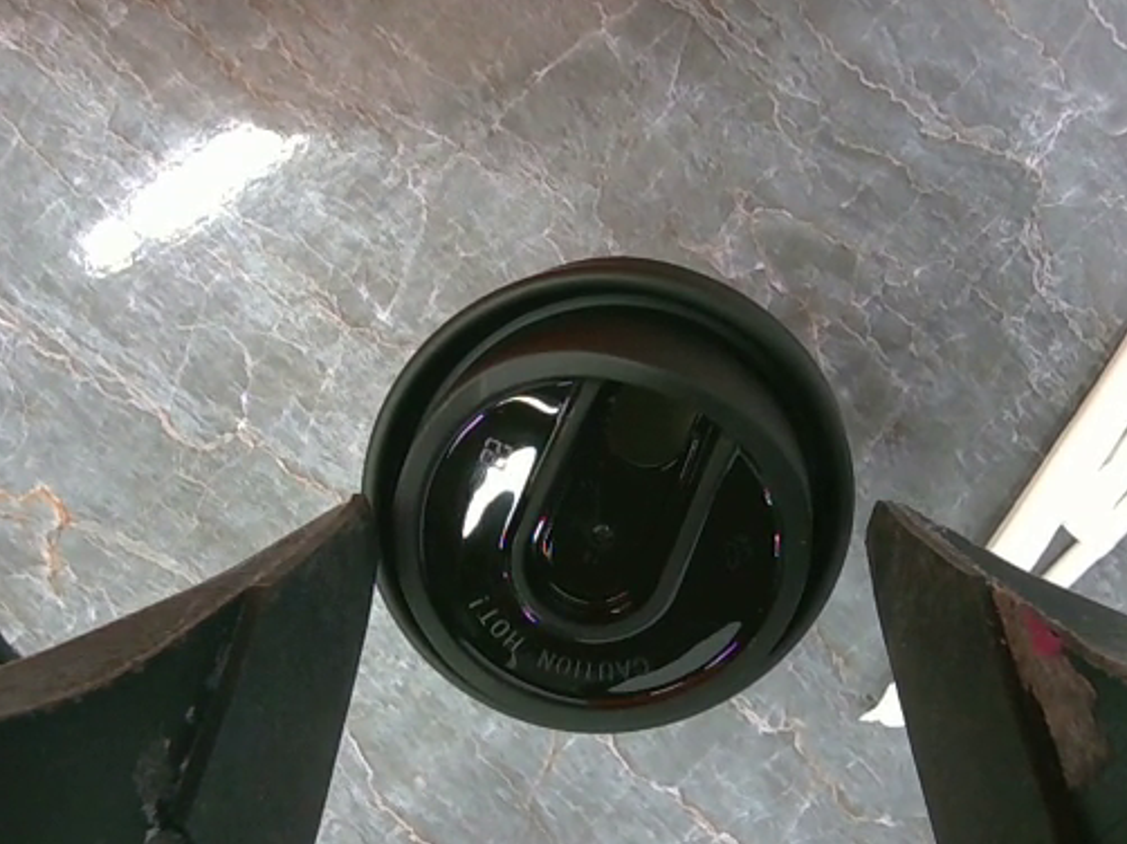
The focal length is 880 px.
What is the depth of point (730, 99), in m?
0.234
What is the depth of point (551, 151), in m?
0.236
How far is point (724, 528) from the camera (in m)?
0.147
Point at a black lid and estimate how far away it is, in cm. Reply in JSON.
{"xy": [611, 492], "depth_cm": 14.7}
